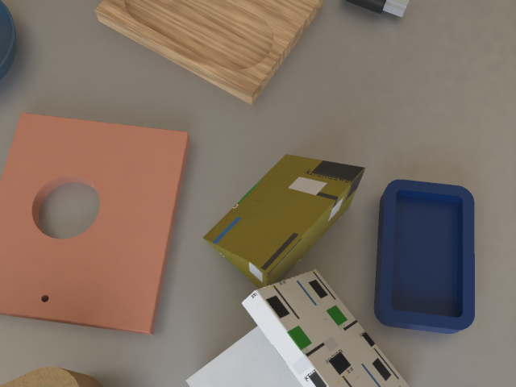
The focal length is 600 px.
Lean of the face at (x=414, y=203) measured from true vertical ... 90°
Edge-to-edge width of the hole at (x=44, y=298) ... 0.4 cm
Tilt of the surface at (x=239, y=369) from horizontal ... 0°
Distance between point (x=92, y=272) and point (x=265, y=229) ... 10.8 cm
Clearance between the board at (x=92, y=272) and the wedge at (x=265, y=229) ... 1.9 cm
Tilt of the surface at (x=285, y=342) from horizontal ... 34°
